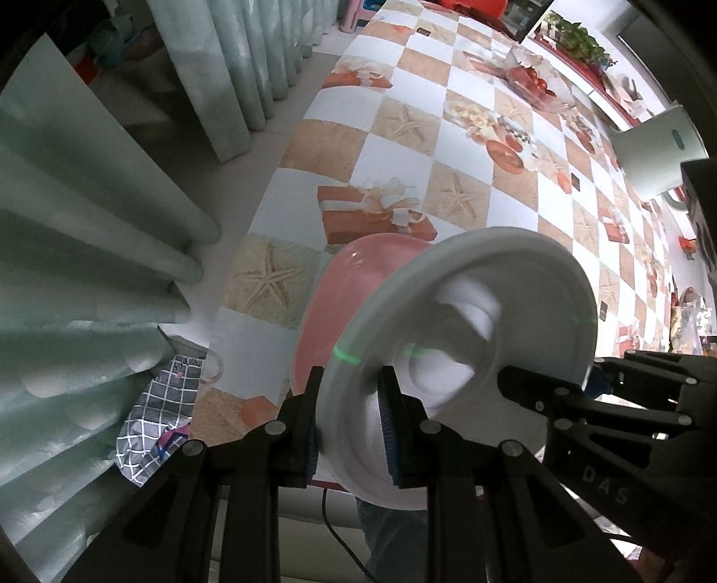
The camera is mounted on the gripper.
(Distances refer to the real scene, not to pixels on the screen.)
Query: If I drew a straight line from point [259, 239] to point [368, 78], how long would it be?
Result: 206 millimetres
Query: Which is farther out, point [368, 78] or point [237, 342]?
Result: Point [368, 78]
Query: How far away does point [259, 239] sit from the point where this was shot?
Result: 193 millimetres
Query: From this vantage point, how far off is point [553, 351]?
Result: 123 millimetres
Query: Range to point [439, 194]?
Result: 212 millimetres
